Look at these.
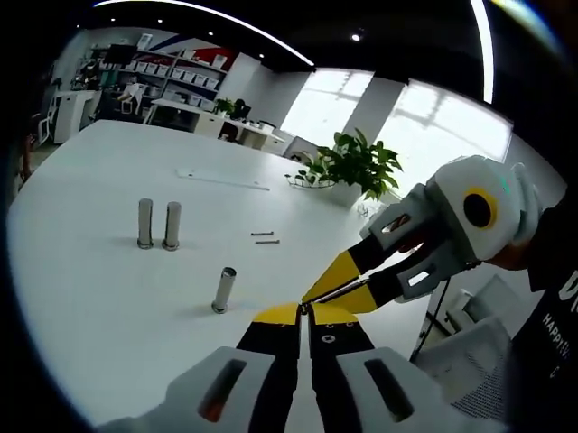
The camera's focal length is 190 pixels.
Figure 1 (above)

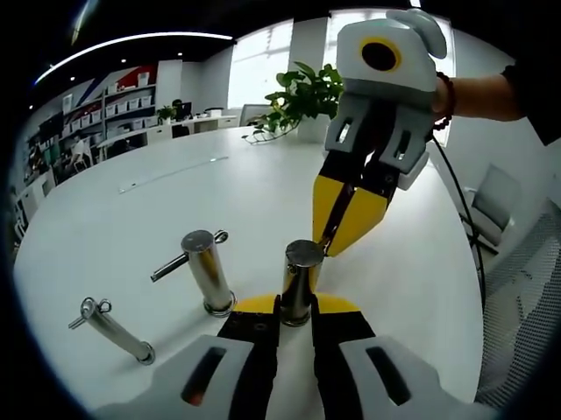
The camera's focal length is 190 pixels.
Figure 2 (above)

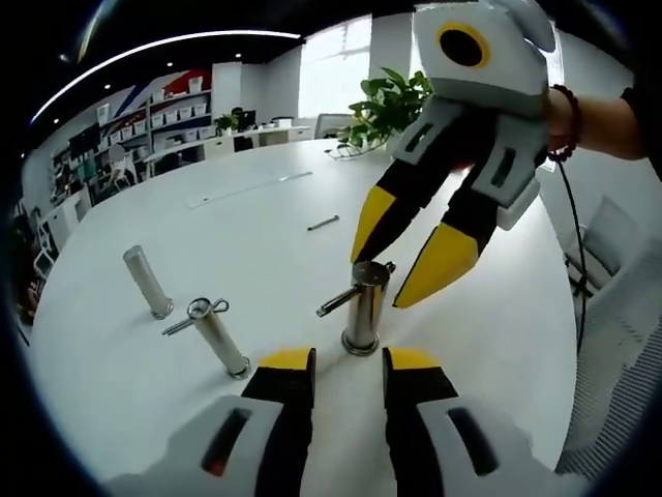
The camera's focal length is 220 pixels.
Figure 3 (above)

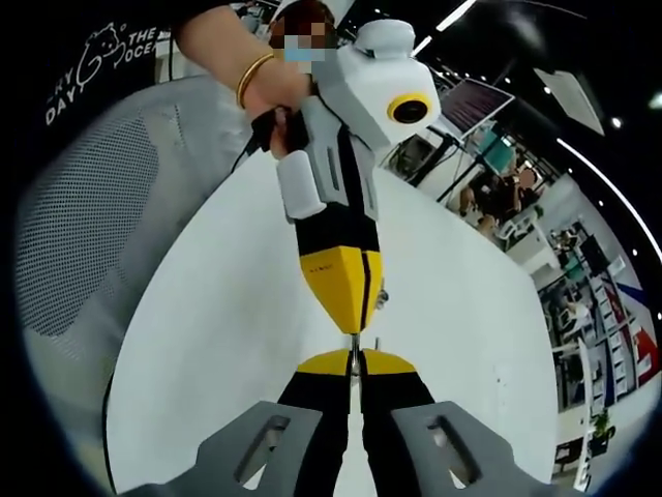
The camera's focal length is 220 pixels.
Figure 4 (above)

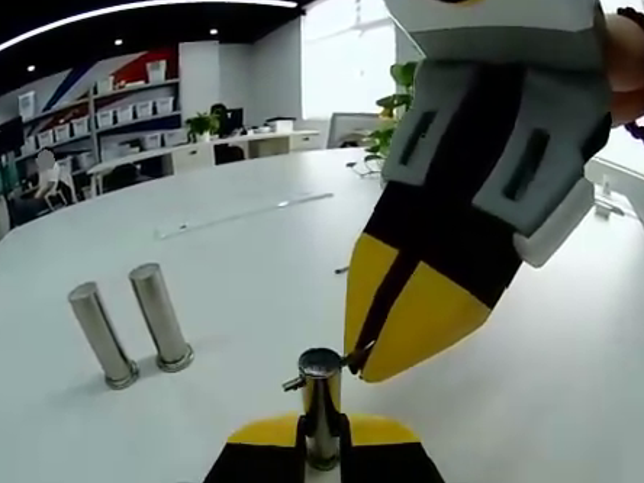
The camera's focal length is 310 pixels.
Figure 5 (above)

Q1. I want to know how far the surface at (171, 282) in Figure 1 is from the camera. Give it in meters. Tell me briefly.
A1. Around 0.177 m.

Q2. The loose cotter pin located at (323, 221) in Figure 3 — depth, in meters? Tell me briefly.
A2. It's 0.286 m away.

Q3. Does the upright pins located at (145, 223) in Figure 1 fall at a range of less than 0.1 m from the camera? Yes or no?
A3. No

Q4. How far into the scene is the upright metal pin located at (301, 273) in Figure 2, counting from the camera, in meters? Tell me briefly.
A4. Somewhere near 0.086 m.

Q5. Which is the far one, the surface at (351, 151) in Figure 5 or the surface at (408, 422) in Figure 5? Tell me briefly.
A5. The surface at (351, 151) in Figure 5 is deeper.

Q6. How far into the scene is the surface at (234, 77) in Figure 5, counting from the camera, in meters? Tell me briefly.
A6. Roughly 5.131 m.

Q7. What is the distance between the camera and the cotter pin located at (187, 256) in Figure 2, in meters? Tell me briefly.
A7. The cotter pin located at (187, 256) in Figure 2 sits about 0.084 m away.

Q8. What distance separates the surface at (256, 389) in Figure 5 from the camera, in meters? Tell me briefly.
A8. About 0.152 m.

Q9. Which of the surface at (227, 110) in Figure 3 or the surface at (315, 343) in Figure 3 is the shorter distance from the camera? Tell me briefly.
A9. Going with the surface at (315, 343) in Figure 3.

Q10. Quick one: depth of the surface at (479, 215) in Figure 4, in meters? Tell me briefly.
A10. Roughly 1.981 m from the viewpoint.

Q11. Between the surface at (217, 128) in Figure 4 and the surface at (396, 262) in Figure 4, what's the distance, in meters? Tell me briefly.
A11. 0.356 m or so.

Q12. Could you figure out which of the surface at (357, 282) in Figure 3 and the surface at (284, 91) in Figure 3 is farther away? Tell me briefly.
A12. Probably the surface at (284, 91) in Figure 3.

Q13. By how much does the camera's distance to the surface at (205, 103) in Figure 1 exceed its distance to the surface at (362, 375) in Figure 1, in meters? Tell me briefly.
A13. Roughly 3.665 m farther from the camera.

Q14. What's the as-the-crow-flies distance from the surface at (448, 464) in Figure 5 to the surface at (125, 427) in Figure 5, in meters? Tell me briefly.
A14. It comes to 0.167 m.

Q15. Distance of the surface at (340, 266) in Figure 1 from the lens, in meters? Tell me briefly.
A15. Roughly 0.124 m.

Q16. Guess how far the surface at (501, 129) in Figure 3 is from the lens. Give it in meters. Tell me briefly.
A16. It's 0.082 m away.

